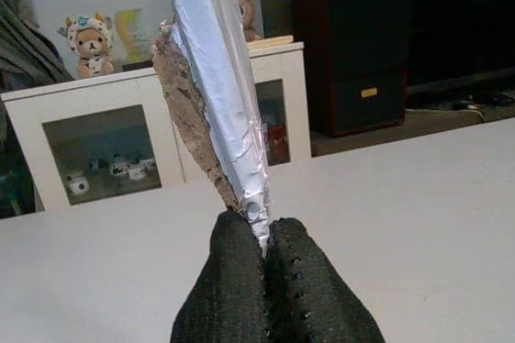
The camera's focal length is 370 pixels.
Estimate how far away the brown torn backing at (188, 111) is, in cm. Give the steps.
Physical size ≈ 4.2 cm
Edge pixels: (162, 34), (214, 185)
Size in the image = sqrt((214 - 162)^2 + (185 - 34)^2) = 160 px
Depth = focal length * physical size / size in the image = 370 * 4.2 / 160 = 9.7 cm
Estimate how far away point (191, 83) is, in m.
0.10
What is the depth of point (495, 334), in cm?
25.2
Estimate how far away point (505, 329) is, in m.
0.26
